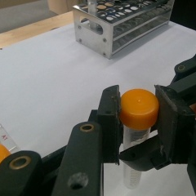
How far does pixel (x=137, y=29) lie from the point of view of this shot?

14.9 inches

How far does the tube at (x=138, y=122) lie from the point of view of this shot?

3.7 inches

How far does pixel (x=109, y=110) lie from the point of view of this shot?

3.2 inches

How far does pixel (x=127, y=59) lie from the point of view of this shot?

14.0 inches

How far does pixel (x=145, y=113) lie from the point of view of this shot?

3.6 inches

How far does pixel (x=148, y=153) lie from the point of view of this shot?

3.9 inches

